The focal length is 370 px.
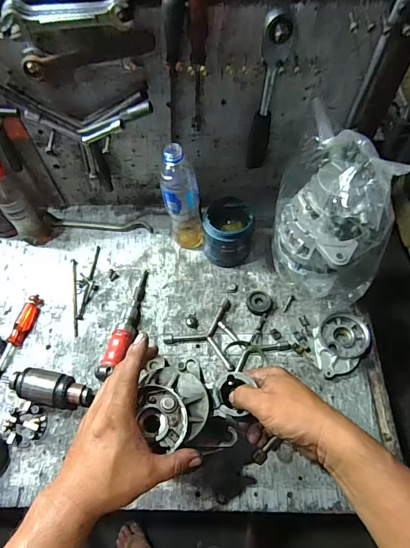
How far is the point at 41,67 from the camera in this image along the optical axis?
54.7 cm

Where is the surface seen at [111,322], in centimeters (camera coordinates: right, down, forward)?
(-17.1, 8.9, 67.0)

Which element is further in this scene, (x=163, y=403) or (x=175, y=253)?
(x=175, y=253)

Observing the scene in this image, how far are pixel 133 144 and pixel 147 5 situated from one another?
0.733ft

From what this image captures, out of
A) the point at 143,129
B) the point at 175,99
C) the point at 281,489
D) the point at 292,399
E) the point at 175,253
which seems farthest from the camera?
the point at 175,253

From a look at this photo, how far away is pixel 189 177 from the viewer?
63.7 centimetres

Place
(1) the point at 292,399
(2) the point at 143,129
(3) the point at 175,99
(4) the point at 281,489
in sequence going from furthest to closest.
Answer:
1. (2) the point at 143,129
2. (3) the point at 175,99
3. (4) the point at 281,489
4. (1) the point at 292,399

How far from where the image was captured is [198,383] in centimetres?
42.0

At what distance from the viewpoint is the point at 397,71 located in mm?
592

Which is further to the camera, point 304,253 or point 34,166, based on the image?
point 34,166

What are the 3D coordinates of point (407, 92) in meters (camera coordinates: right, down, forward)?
(0.873, -0.778, 1.747)

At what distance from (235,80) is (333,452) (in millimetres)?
520

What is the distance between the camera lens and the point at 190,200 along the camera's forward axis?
66.5 centimetres

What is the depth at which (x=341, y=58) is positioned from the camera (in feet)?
1.855

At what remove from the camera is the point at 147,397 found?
0.410 metres

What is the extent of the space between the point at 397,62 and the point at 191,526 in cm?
138.9

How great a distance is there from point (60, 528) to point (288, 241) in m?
0.505

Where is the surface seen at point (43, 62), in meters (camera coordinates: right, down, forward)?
(-0.227, -0.294, 0.537)

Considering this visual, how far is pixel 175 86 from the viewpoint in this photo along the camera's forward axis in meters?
0.577

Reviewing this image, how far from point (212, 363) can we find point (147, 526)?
3.009 ft

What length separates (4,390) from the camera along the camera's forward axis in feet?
1.966
